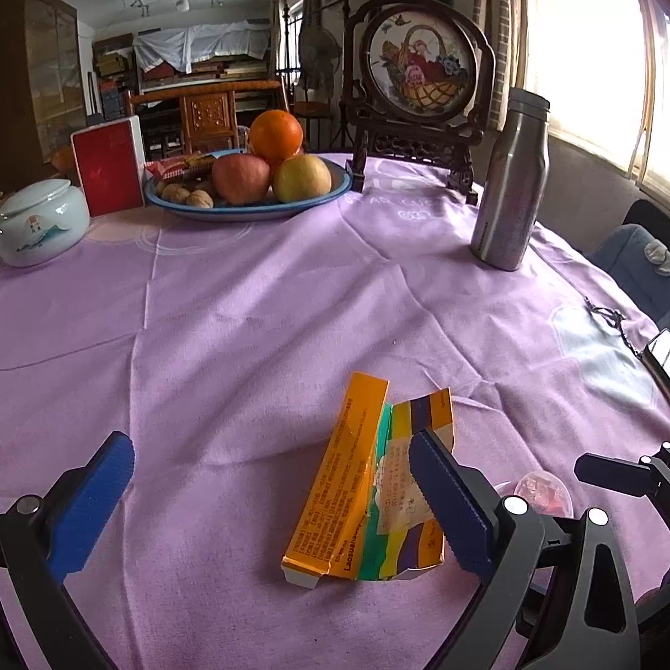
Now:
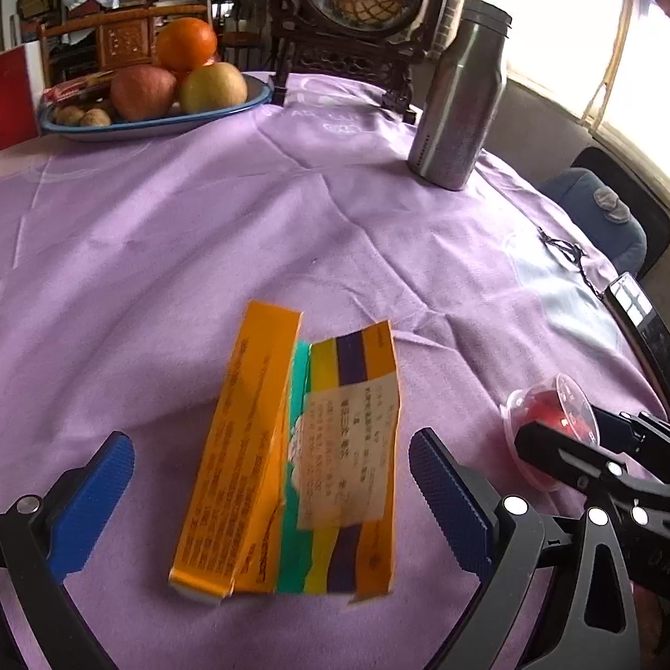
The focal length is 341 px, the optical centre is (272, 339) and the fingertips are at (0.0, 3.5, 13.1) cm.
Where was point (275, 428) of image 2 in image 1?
[368, 459]
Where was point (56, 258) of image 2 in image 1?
[188, 325]
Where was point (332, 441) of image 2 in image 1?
[405, 473]
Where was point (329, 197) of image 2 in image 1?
[406, 286]
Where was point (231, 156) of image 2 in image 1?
[324, 247]
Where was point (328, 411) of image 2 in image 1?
[403, 453]
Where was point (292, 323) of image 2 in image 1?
[382, 388]
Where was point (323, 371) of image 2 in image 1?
[400, 425]
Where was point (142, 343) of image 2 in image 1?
[267, 399]
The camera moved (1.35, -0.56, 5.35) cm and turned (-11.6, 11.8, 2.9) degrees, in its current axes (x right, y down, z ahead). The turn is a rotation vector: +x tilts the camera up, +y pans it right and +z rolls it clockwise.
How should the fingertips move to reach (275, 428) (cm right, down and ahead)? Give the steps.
Match in image 1: (368, 459)
Lens distortion: too large to triangulate
Depth by eye: about 10.4 cm
Right of the camera = (x - centre x) * depth / focal length = (275 - 272) * 10.4 / 341 = 0.1 cm
Down from the camera = (y - centre y) * depth / focal length = (428 - 339) * 10.4 / 341 = 2.7 cm
From the fingertips = (right, down, depth) - fingertips = (0.1, 2.7, 10.4) - (0.0, 3.5, 13.1) = (0.1, -0.8, -2.7) cm
Would the fingertips close on that exact spot? maybe
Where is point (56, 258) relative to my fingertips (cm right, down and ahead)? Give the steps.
Match in image 1: (188, 325)
Lens distortion: too large to triangulate
Depth by eye: about 16.7 cm
Right of the camera: about -12.7 cm
Down from the camera: about -4.8 cm
From the fingertips = (right, down, depth) - fingertips = (-12.7, -4.8, 16.7) - (0.0, 3.5, 13.1) = (-12.7, -8.3, 3.6) cm
Would the fingertips close on that exact spot? no
